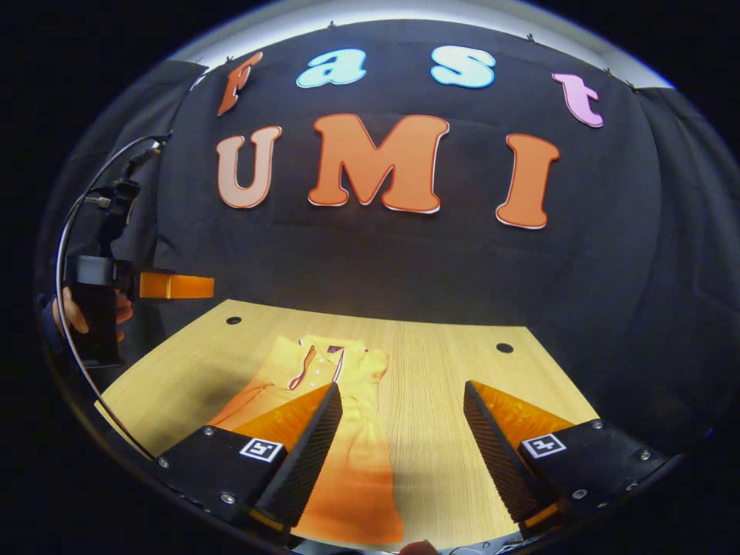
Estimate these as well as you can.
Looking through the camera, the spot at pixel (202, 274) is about 713 mm away.
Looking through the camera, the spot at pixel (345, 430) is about 327 mm away.
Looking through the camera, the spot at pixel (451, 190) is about 558 mm away.
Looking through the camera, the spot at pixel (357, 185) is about 594 mm away.
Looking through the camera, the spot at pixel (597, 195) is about 450 mm away.
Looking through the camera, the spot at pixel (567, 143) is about 415 mm away.
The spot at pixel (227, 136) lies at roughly 567 mm from the camera.
